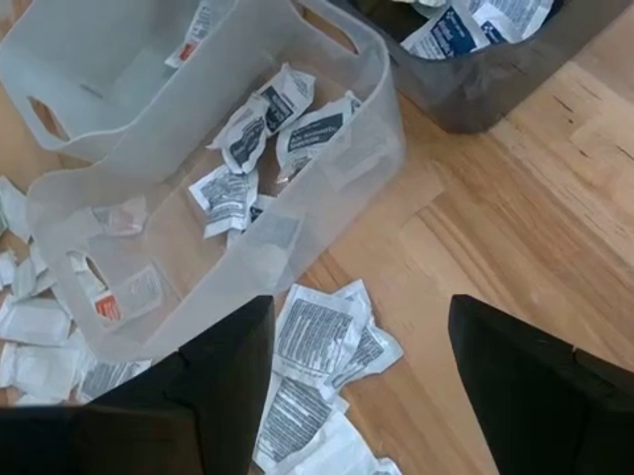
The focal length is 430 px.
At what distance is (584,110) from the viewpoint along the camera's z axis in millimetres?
218

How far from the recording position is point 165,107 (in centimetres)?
26.9

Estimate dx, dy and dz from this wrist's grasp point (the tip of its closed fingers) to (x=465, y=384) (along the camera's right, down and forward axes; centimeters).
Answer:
(2.0, 1.4, -1.3)

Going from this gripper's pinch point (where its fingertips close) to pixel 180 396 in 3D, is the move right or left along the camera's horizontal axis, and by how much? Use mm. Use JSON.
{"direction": "left", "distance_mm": 32}

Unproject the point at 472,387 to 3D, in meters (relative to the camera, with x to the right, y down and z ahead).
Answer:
(0.034, 0.033, 0.092)

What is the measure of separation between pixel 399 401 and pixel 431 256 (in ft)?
0.253

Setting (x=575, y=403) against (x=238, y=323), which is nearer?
(x=575, y=403)

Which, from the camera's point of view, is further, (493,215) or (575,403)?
(493,215)

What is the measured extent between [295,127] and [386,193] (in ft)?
0.244

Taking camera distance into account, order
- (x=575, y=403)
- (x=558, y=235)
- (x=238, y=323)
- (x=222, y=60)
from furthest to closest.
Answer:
(x=222, y=60)
(x=558, y=235)
(x=238, y=323)
(x=575, y=403)

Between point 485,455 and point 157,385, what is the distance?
0.602 feet

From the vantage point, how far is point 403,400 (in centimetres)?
21.6

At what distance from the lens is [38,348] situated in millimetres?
328

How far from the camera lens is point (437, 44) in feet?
0.823

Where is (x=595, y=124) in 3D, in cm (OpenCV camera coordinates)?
(14.2, -5.7, 21.4)

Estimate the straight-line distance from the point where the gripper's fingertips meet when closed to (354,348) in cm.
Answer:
12.4

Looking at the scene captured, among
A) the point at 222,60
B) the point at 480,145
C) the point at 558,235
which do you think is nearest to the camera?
the point at 558,235

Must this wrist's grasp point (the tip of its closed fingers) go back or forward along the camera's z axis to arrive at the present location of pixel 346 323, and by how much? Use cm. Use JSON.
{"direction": "forward", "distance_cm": 12.2}

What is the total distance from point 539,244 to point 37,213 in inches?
10.86

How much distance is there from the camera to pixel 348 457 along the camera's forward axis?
21.5 centimetres

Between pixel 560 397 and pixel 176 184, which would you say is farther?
pixel 176 184

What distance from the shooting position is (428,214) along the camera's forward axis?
237 millimetres

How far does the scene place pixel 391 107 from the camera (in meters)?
0.199

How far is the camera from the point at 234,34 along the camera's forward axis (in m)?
0.264

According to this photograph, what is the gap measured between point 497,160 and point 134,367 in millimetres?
261

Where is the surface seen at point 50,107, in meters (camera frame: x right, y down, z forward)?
(-0.196, -0.096, 0.320)

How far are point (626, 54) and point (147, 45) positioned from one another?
13.67 inches
